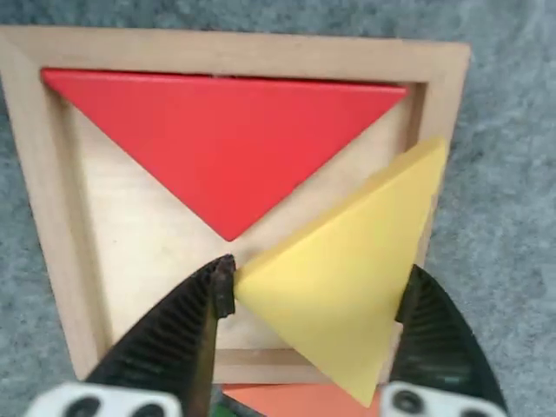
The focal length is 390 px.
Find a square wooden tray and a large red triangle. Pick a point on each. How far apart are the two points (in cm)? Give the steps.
Square wooden tray: pixel (43, 217), depth ≈ 11.8 cm
Large red triangle: pixel (226, 139), depth ≈ 10.9 cm
Offset in the image plane ≈ 6.0 cm
Depth offset = 11.8 − 10.9 = 0.9 cm
Straight-line distance = √(offset in the image plane² + depth offset²) = √(6.0² + 0.9²) = 6.1 cm
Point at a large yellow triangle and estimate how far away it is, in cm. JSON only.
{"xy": [339, 287], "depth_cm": 10.9}
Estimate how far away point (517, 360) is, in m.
0.168
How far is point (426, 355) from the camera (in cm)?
8.7
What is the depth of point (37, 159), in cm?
11.0
